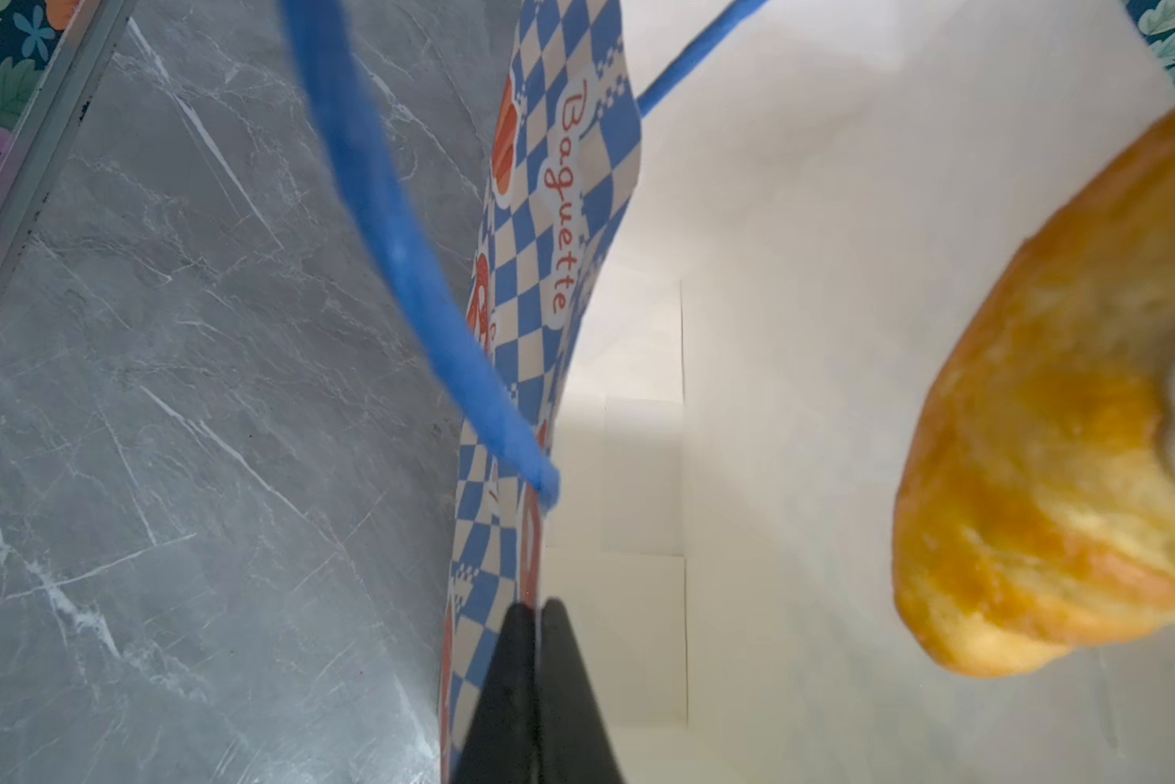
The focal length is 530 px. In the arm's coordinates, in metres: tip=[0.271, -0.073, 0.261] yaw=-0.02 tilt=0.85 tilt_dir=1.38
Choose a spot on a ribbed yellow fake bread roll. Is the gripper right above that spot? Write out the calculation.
Ribbed yellow fake bread roll: pixel (1100, 566)
Going straight down, the gripper lands at: (457, 572)
Gap right in the image ≈ 0.118 m
Gap up in the image ≈ 0.009 m
Image right, in the arm's axes = (cos(yaw), sin(yaw)) = (cos(-0.02), sin(-0.02)) = (1.000, -0.020)
Image up, in the arm's axes = (-sin(yaw), cos(yaw)) = (0.020, 1.000)
Move = gap right × image right + gap up × image up = 0.118 × (1.000, -0.020) + 0.009 × (0.020, 1.000) = (0.118, 0.007) m
New position = tip + move = (0.271, -0.073) + (0.118, 0.007) = (0.389, -0.066) m
Length of the move = √(0.118² + 0.007²) = 0.118 m
Lined up (within 0.02 m)? 0.118 ≥ 0.02, so no
